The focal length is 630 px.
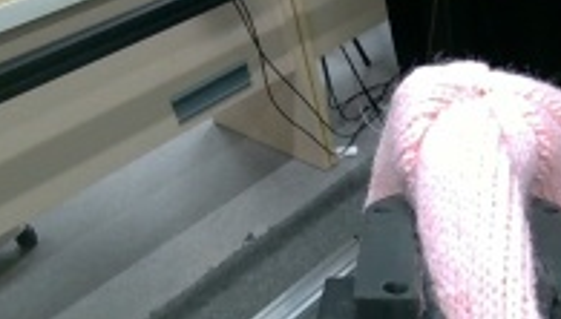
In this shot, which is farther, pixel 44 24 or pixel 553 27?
pixel 553 27

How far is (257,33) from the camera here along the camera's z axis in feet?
5.068

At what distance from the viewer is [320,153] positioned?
1.798 metres

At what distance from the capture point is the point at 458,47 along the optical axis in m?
1.434

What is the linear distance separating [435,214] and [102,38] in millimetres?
931

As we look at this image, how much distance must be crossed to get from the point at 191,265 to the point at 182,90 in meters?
0.430

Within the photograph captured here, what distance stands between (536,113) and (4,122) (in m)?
1.264

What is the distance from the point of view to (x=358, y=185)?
1711mm

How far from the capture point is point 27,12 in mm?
1190

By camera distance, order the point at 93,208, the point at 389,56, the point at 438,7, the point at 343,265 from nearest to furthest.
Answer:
the point at 438,7, the point at 343,265, the point at 93,208, the point at 389,56

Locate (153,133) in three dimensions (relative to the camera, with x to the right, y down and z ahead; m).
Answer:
(-0.266, -0.053, 1.451)

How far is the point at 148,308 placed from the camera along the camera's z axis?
149.2 centimetres

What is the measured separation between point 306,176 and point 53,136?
707 millimetres

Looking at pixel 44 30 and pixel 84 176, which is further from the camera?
pixel 84 176

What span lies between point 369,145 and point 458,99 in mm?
1755

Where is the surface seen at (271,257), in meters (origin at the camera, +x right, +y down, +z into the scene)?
(-0.015, 0.239, 1.540)

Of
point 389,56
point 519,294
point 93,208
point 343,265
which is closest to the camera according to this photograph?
point 519,294

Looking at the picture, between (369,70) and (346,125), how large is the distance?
1.185 ft

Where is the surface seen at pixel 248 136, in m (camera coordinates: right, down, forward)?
(-0.089, -0.070, 2.053)

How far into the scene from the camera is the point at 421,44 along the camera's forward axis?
145.2cm

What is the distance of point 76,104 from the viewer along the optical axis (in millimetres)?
1327

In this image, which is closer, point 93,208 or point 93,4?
point 93,4

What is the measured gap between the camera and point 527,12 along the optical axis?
1.451 meters
